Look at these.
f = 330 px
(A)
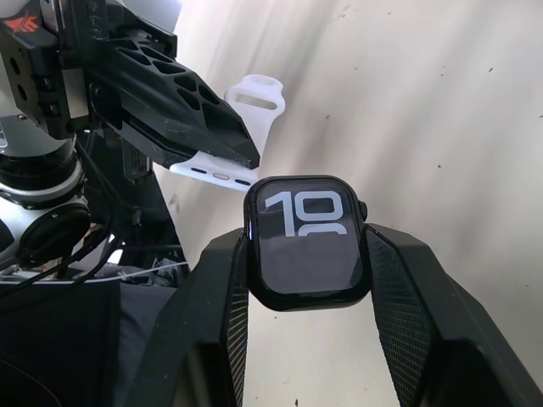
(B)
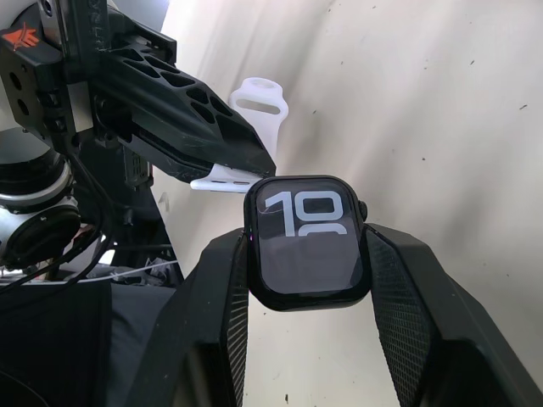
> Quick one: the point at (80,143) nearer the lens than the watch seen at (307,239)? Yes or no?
no
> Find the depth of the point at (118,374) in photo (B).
~545 millimeters
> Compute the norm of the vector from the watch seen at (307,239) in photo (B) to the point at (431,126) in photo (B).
~73 millimeters
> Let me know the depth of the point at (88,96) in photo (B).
~131 millimeters
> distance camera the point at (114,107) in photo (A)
~135 millimeters
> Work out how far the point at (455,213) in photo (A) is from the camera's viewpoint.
~116 millimeters
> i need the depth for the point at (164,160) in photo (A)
~130 millimeters
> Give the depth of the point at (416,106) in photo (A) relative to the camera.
~141 millimeters
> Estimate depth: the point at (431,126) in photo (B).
~128 millimeters
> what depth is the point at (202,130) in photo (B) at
~115 millimeters
